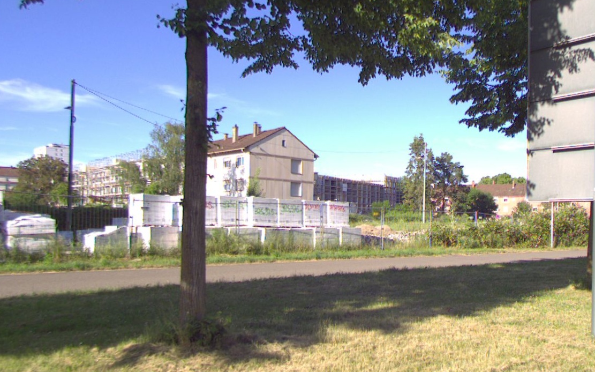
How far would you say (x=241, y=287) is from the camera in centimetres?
1113

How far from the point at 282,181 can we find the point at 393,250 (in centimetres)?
4573

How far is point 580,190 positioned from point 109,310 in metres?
7.21

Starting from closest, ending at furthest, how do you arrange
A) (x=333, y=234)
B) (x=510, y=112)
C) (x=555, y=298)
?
(x=555, y=298) < (x=510, y=112) < (x=333, y=234)

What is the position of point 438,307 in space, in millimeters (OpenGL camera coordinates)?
(2490, -2054, -9048)

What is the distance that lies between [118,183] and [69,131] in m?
28.3

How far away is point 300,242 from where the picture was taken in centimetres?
2007

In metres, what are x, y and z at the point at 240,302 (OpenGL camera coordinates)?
(-0.99, -1.98, -9.41)

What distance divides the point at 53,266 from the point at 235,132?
190ft

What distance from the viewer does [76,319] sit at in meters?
7.61

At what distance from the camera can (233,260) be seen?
663 inches

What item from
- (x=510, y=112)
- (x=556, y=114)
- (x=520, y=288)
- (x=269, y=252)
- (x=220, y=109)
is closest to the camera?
(x=220, y=109)

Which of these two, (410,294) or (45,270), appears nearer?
(410,294)

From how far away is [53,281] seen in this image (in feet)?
39.2

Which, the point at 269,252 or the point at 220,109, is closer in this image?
the point at 220,109

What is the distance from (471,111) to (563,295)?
5836 millimetres

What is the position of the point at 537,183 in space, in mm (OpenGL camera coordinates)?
(3657, 51, -7794)

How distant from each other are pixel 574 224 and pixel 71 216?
29.9 metres

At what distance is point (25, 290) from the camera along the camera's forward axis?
1000 centimetres

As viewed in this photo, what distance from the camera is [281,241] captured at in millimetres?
19297

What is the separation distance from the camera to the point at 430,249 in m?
22.2

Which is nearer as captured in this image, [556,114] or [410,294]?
[556,114]

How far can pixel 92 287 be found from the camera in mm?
10490
